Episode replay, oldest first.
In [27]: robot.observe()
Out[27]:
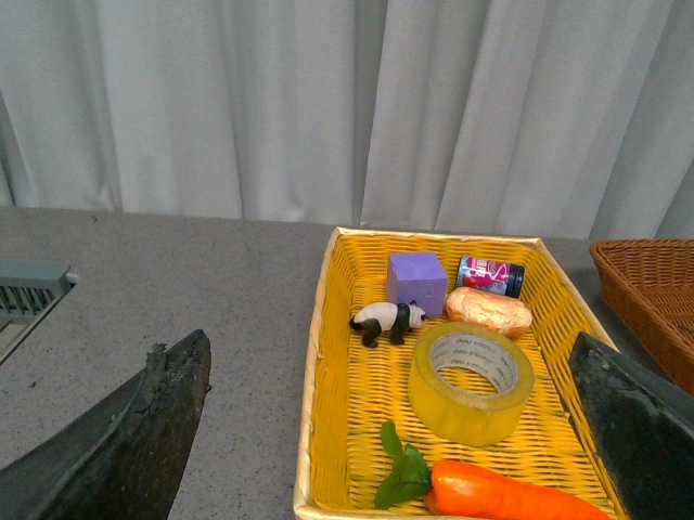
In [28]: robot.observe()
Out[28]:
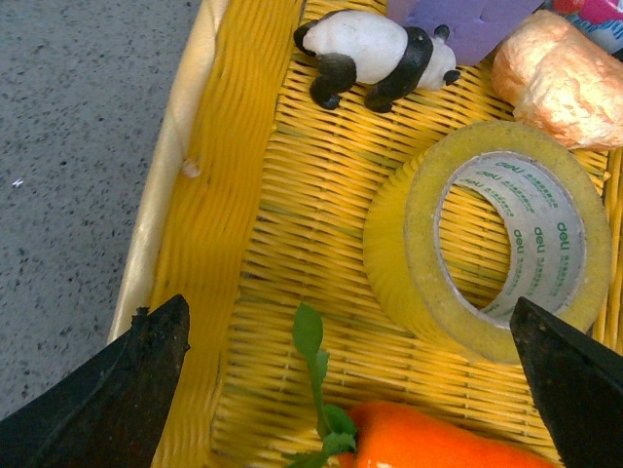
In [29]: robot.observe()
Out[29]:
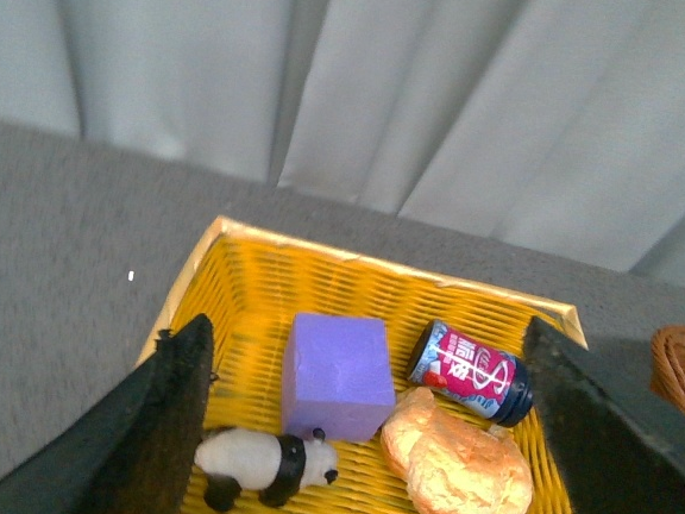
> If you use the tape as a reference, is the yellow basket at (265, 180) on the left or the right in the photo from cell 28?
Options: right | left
left
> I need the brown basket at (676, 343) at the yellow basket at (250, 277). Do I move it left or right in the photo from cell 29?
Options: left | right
left
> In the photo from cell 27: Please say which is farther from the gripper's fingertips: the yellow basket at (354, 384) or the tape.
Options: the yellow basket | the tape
the yellow basket
